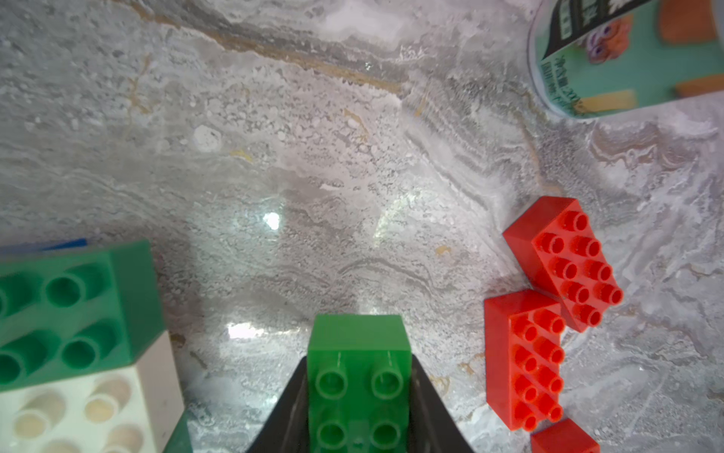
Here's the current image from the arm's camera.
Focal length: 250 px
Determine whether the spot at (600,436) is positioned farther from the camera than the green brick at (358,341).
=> yes
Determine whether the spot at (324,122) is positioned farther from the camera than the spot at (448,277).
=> no
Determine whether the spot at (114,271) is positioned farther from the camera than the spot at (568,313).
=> no
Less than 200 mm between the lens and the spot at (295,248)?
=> yes
